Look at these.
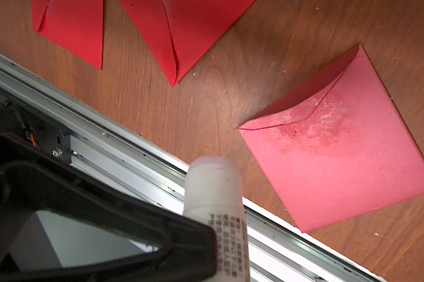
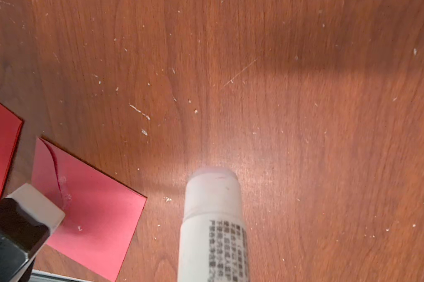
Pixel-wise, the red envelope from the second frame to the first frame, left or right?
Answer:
right
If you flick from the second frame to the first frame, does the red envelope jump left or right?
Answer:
right
